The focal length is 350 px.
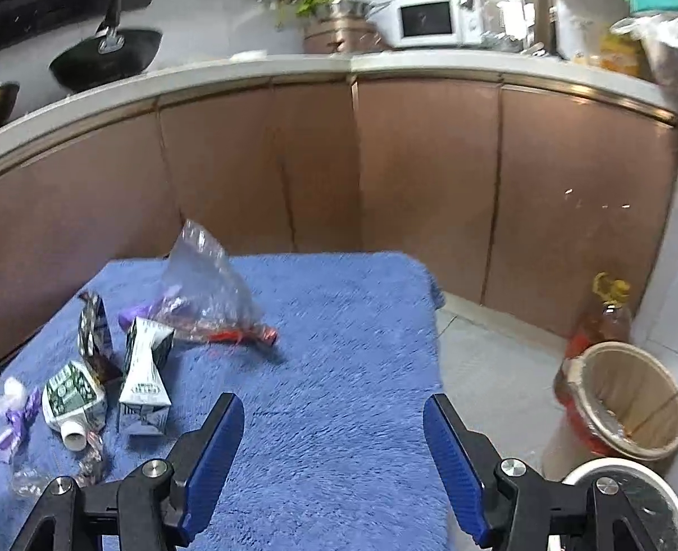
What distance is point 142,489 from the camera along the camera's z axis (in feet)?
0.188

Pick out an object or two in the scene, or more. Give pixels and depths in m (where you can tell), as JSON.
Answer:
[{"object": "white round-lidded container", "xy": [637, 516]}, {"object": "tan waste bin", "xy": [631, 399]}, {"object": "cartons", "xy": [142, 370], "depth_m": 0.242}, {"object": "oil bottle", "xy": [604, 314], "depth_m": 0.624}]

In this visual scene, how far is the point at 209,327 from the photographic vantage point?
347mm

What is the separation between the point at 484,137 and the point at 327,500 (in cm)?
83.1

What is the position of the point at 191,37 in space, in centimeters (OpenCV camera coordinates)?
(-53.5, -90.8, 98.0)

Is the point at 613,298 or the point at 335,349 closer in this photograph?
the point at 335,349

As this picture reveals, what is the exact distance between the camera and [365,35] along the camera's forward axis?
1.139 metres

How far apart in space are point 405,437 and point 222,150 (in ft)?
2.248

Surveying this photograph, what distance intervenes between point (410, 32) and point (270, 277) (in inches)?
52.96

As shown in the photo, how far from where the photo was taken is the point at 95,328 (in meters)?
0.269

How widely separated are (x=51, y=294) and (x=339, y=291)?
549 millimetres

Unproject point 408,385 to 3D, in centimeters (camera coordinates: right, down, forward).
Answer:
(6.0, 9.3, 28.1)

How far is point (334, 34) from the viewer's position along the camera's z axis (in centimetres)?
111.3

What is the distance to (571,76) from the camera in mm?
527

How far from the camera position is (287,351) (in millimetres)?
330

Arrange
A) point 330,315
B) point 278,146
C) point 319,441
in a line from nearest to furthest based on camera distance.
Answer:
point 319,441
point 330,315
point 278,146

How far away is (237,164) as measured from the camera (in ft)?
2.436

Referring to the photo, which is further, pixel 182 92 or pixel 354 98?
pixel 354 98
